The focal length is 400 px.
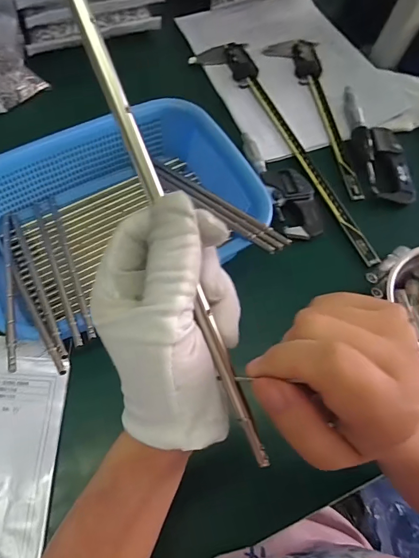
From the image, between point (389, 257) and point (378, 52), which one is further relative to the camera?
point (378, 52)

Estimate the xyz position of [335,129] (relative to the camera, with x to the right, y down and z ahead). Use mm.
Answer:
(155, -186, 546)

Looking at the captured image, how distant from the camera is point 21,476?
0.319 metres

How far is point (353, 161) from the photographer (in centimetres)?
52.7

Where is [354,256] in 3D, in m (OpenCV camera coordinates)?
(0.158, -0.021, 0.470)

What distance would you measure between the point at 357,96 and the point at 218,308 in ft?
1.594

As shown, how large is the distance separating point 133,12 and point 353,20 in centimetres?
31.0

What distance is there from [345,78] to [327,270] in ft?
0.937

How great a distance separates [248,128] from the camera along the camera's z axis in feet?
1.755

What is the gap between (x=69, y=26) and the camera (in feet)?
1.798

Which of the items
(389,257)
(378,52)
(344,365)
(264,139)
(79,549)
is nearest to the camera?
(344,365)

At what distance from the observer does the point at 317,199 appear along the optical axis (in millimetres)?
494

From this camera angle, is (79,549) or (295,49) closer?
(79,549)

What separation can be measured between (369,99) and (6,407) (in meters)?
0.564

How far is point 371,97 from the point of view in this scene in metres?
0.558

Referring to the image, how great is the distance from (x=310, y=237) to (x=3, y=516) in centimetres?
41.0

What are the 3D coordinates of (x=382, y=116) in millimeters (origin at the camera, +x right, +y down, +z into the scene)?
(211, -199, 546)

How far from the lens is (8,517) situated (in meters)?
0.303

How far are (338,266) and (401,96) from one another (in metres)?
0.251

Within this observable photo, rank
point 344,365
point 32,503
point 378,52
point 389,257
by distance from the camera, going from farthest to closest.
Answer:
1. point 378,52
2. point 389,257
3. point 32,503
4. point 344,365

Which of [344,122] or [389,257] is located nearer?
[389,257]

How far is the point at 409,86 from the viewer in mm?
565

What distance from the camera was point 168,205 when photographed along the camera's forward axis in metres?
0.159
